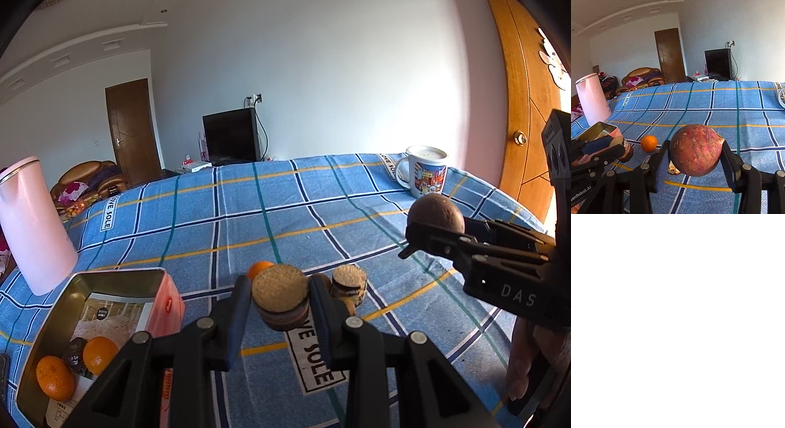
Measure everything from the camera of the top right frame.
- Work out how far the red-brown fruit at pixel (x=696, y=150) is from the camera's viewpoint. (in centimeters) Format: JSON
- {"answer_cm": 9}
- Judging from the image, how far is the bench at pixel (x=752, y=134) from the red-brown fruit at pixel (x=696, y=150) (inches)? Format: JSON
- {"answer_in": 7}
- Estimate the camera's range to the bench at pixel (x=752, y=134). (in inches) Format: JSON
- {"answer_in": 9}
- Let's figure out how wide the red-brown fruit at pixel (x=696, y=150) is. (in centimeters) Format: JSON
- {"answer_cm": 4}
